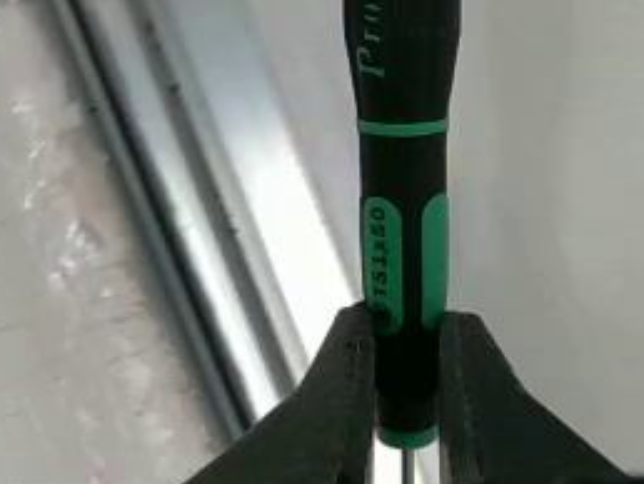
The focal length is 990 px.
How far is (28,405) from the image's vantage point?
0.229m

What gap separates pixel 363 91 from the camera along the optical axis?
5.25 inches

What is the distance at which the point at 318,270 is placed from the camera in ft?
0.711

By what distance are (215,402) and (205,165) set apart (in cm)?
5.4

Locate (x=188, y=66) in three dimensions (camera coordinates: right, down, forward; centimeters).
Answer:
(-2.8, -3.8, 21.2)

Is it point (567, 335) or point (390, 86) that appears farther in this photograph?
point (567, 335)

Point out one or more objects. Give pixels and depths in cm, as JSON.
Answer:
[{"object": "black-and-green screwdriver", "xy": [400, 53], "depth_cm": 12.8}, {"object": "metal rail", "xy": [161, 103], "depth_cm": 21.6}]

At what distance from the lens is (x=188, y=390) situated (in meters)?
0.223

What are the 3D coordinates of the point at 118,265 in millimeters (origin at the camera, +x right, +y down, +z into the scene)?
(-43, 5, 218)

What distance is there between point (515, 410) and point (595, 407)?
4.62 inches

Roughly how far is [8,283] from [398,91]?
12.4cm

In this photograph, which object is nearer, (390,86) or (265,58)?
(390,86)

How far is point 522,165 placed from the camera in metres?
0.201

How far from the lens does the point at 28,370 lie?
22.7 centimetres

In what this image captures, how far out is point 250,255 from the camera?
219 millimetres

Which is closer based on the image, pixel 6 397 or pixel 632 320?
pixel 632 320

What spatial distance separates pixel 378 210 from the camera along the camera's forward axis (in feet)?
0.455

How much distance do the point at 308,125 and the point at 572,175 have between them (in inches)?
2.22
